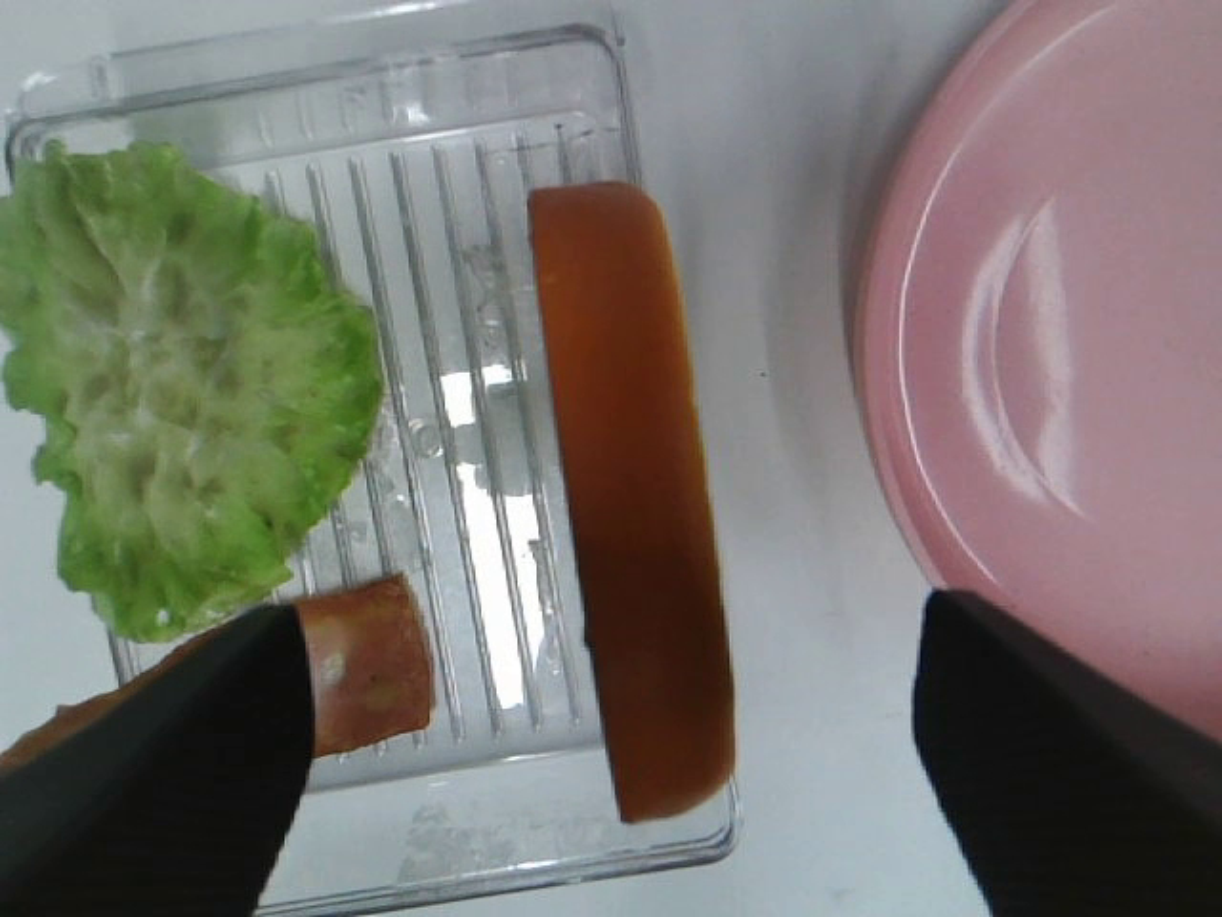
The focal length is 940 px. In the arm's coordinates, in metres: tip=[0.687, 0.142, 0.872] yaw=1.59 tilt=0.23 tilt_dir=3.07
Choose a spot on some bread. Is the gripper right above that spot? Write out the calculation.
Bread: at (604, 268)
Where the gripper would land: (606, 661)
Offset right in the image ≈ -0.001 m
Offset up in the image ≈ 0.050 m
Image right, in the arm's axes = (cos(yaw), sin(yaw)) = (cos(1.59), sin(1.59)) = (-0.019, 1.000)
Image up, in the arm's axes = (-sin(yaw), cos(yaw)) = (-1.000, -0.019)
Move = offset right × image right + offset up × image up = -0.001 × (-0.019, 1.000) + 0.050 × (-1.000, -0.019) = (-0.050, -0.002) m
Target = tip + move = (0.687, 0.142) + (-0.050, -0.002) = (0.637, 0.140) m
Length of the move = √((-0.050)² + (-0.002)²) = 0.050 m
Lined up (within 0.02 m)? 0.050 ≥ 0.02, so no
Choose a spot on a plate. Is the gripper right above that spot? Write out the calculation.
Plate: at (1041, 304)
Where the gripper would land: (606, 661)
Offset right in the image ≈ 0.119 m
Offset up in the image ≈ 0.046 m
Image right, in the arm's axes = (cos(yaw), sin(yaw)) = (cos(1.59), sin(1.59)) = (-0.019, 1.000)
Image up, in the arm's axes = (-sin(yaw), cos(yaw)) = (-1.000, -0.019)
Move = offset right × image right + offset up × image up = 0.119 × (-0.019, 1.000) + 0.046 × (-1.000, -0.019) = (-0.048, 0.118) m
Target = tip + move = (0.687, 0.142) + (-0.048, 0.118) = (0.639, 0.260) m
Length of the move = √((-0.048)² + 0.118²) = 0.127 m
Lined up (within 0.02 m)? 0.127 ≥ 0.02, so no
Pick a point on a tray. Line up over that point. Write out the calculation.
Tray: at (401, 128)
Where the gripper would land: (606, 661)
Offset right in the image ≈ -0.049 m
Offset up in the image ≈ 0.088 m
Image right, in the arm's axes = (cos(yaw), sin(yaw)) = (cos(1.59), sin(1.59)) = (-0.019, 1.000)
Image up, in the arm's axes = (-sin(yaw), cos(yaw)) = (-1.000, -0.019)
Move = offset right × image right + offset up × image up = -0.049 × (-0.019, 1.000) + 0.088 × (-1.000, -0.019) = (-0.087, -0.051) m
Target = tip + move = (0.687, 0.142) + (-0.087, -0.051) = (0.600, 0.091) m
Length of the move = √((-0.087)² + (-0.051)²) = 0.101 m
Lined up already (within 0.02 m)? 0.101 ≥ 0.02, so no
